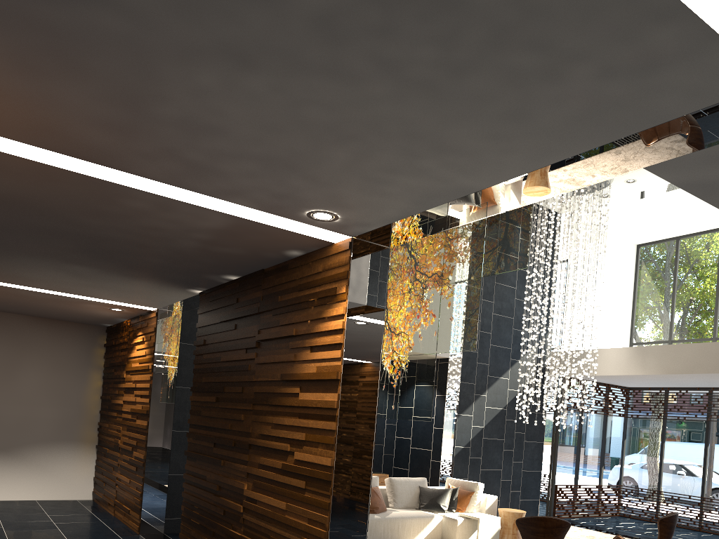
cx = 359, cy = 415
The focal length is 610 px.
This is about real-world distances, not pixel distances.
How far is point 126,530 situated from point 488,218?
18.9 feet

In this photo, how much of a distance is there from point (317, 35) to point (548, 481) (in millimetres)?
10972

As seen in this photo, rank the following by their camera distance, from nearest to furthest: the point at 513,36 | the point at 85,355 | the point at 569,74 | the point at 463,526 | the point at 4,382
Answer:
the point at 513,36 → the point at 569,74 → the point at 463,526 → the point at 4,382 → the point at 85,355

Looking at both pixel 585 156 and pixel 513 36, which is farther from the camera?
pixel 585 156

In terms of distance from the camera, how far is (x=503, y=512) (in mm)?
8485

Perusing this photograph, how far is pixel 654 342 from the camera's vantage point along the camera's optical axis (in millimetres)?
12755

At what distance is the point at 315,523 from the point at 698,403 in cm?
1051

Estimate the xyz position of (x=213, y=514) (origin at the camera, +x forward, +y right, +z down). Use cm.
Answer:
(551, -133, 91)

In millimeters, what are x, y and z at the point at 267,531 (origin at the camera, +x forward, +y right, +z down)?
(4591, -695, 886)

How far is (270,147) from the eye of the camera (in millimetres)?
2685

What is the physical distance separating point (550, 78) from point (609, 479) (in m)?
12.2

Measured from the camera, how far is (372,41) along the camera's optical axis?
74.0 inches

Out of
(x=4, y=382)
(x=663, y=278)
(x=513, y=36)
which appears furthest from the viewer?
(x=663, y=278)

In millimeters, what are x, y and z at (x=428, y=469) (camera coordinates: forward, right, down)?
(10475, 1197, 952)

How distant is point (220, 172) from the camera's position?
3018mm

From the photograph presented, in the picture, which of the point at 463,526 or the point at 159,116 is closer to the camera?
the point at 159,116

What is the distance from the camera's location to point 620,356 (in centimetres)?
1086

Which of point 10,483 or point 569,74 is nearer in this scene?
point 569,74

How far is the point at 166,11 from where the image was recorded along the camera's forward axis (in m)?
1.82

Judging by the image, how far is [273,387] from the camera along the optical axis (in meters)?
4.66

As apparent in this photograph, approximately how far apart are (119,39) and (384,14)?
0.89 metres

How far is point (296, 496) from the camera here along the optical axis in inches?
167

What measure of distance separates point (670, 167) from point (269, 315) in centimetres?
305
